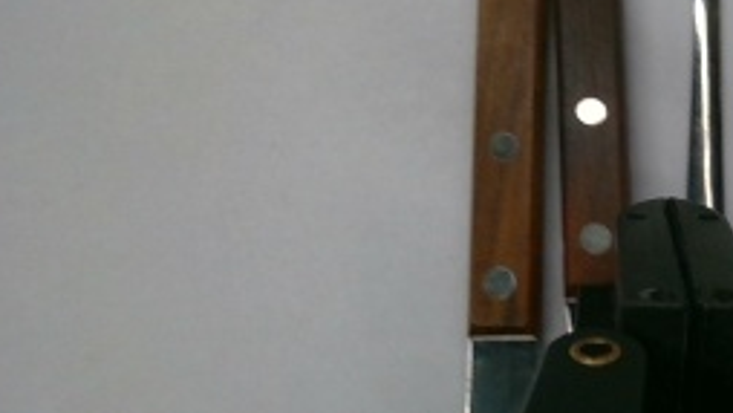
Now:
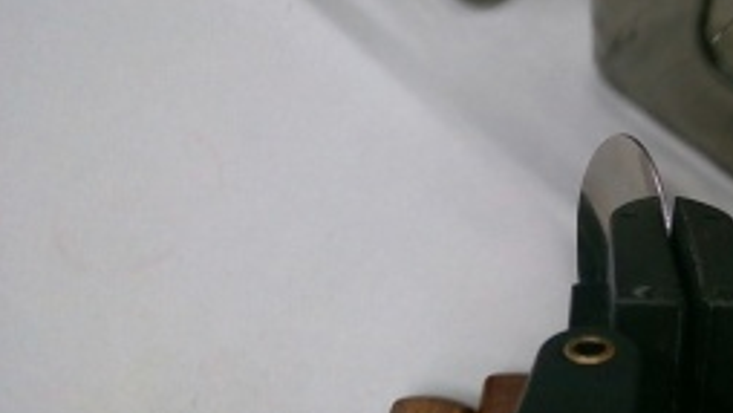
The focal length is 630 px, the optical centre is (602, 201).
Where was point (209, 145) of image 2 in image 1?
out of view
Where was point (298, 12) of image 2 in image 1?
out of view
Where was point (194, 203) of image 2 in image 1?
out of view
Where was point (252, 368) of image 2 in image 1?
out of view
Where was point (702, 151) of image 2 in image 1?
out of view
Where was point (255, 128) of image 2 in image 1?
out of view
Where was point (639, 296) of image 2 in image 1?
on the gripper
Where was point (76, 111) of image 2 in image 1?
out of view
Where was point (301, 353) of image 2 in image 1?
out of view
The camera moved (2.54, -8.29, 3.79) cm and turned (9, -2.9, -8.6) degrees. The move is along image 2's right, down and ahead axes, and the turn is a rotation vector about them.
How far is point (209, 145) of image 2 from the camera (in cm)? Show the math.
Match in image 1: out of view, so can't triangulate
Depth ~ 15.9 cm
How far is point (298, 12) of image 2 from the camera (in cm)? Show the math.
Match in image 1: out of view, so can't triangulate
Depth ~ 18.1 cm
